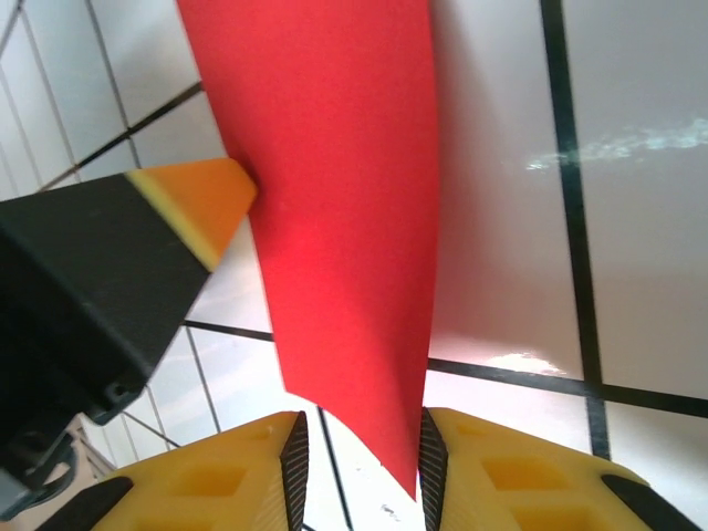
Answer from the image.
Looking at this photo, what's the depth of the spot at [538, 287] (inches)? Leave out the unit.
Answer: 3.8
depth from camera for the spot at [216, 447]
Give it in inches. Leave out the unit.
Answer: 2.9
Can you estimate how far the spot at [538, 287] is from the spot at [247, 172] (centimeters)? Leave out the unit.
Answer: 10.4
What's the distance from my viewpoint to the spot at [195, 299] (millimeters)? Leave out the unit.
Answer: 125
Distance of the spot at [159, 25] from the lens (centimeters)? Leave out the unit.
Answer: 16.7
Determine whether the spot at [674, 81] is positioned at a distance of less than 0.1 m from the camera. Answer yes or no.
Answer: Yes.
